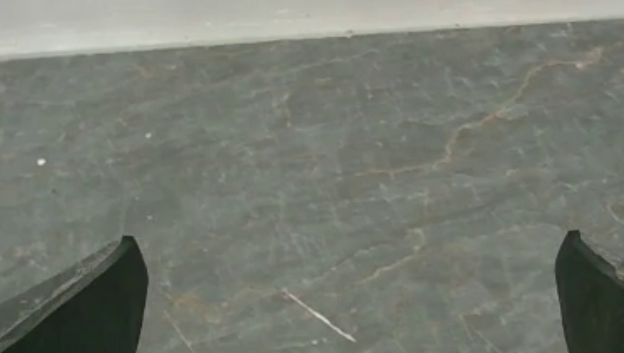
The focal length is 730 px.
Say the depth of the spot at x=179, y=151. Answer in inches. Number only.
25.3
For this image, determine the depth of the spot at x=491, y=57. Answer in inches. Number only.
25.9
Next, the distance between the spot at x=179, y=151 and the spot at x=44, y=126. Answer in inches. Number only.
5.8
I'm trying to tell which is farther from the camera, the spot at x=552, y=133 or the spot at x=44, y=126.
spot at x=44, y=126
